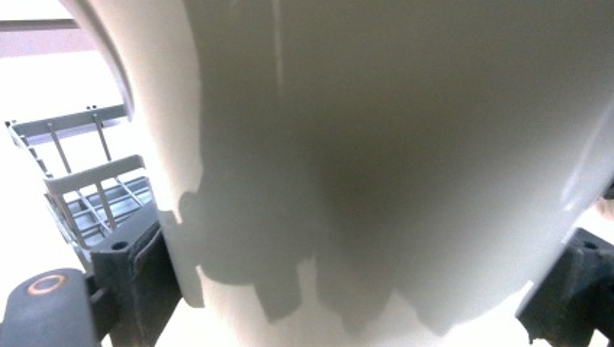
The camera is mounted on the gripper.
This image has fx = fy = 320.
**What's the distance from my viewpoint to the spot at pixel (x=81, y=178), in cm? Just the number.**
15.6

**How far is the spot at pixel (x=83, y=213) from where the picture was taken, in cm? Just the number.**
24.4

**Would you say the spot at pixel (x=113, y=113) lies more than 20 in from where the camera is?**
no

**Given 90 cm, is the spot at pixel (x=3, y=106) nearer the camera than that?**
no

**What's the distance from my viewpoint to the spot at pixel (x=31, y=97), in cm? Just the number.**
134.2

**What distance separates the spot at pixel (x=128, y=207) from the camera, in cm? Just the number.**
27.9

